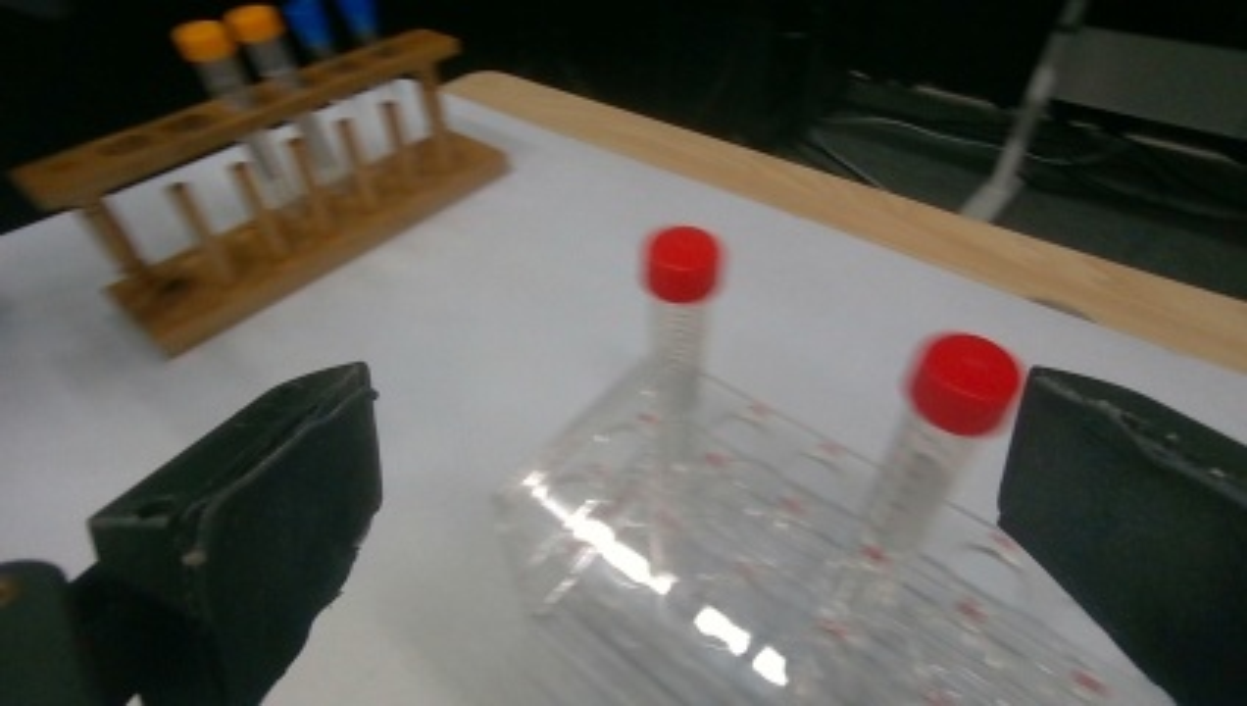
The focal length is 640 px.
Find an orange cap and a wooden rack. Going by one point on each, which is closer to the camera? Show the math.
Orange cap: pixel (201, 36), depth: about 30.3 cm
Wooden rack: pixel (189, 295), depth: about 33.8 cm
Comparison: 30.3 < 33.8
Closer to the camera: orange cap
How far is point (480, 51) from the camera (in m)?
1.390
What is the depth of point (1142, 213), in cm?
150.2
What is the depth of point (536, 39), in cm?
153.0
